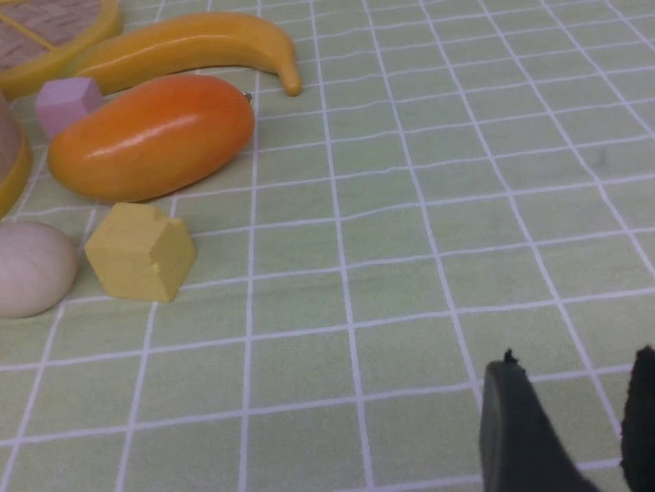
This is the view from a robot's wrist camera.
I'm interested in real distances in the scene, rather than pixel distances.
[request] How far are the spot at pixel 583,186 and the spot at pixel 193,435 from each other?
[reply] 0.234 metres
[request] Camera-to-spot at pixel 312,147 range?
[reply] 0.388 metres
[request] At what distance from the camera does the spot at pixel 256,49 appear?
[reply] 0.452 metres
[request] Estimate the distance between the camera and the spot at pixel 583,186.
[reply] 0.331 metres
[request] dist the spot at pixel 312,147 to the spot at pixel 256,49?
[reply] 0.111 metres
